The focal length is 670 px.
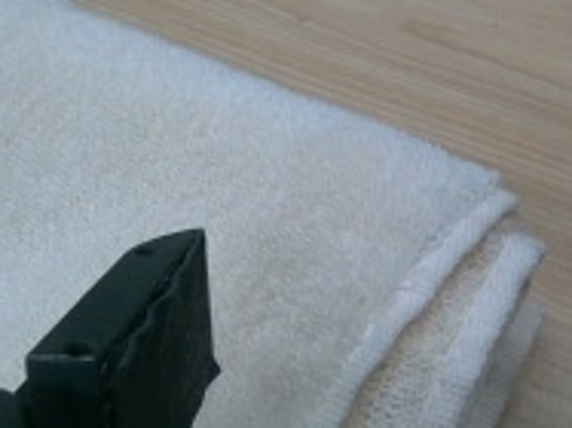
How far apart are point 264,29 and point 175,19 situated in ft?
0.113

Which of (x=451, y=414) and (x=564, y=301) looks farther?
(x=564, y=301)

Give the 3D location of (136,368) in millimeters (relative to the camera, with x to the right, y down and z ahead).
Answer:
(-15, 16, 70)

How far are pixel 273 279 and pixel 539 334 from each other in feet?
0.226

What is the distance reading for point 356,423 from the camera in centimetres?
10.2

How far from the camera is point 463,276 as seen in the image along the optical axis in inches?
4.30

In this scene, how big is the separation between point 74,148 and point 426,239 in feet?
0.243

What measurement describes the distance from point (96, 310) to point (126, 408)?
12mm

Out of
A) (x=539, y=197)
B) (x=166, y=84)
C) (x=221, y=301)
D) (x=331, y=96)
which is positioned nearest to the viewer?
(x=221, y=301)

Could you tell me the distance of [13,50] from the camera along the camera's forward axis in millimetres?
150

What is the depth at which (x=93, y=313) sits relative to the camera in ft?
0.242

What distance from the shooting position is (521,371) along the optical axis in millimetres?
143

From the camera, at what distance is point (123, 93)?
0.467 feet

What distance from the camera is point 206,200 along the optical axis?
0.128 meters

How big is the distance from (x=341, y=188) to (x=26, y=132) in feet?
0.221

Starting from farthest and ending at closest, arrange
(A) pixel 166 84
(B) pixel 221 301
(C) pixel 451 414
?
(A) pixel 166 84
(B) pixel 221 301
(C) pixel 451 414

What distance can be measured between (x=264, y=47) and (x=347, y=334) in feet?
0.454

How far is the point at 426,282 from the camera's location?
107 mm

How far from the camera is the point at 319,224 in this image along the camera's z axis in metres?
0.119

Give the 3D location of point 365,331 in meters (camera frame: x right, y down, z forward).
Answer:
(0.013, 0.019, 0.107)

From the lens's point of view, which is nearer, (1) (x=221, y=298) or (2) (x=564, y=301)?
(1) (x=221, y=298)

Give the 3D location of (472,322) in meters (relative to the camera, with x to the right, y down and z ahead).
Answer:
(0.030, 0.018, 0.105)
